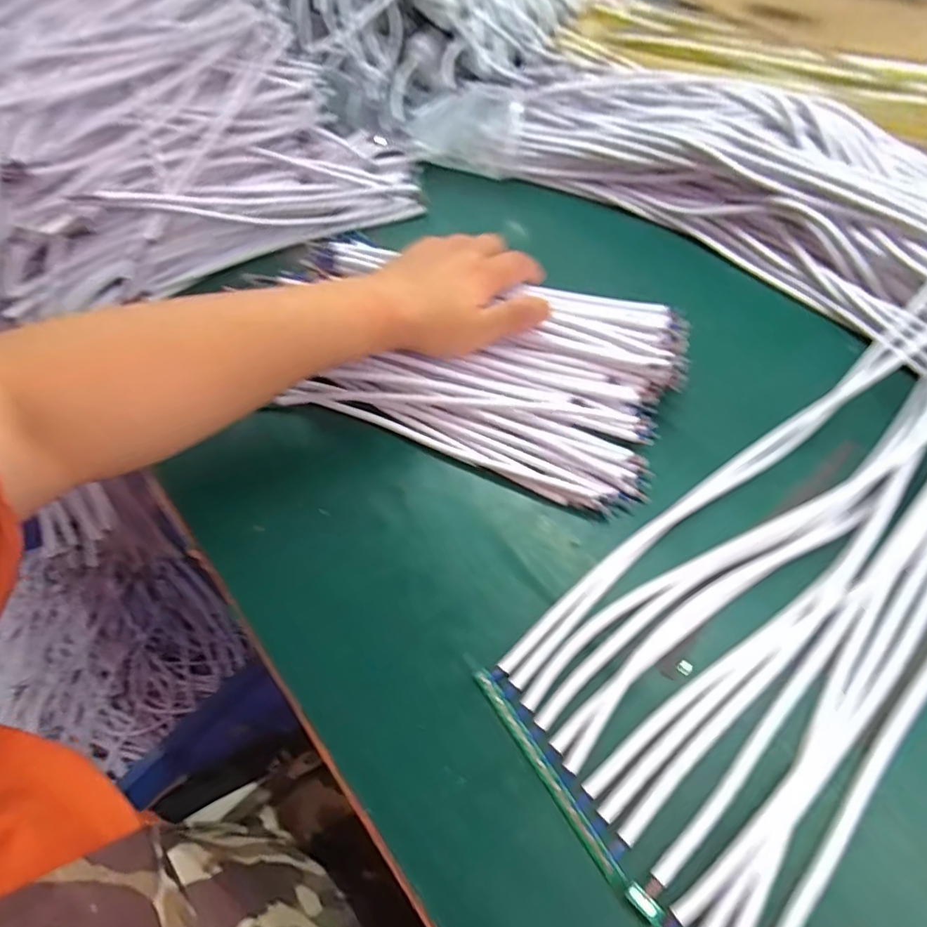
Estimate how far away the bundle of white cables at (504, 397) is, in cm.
41.8
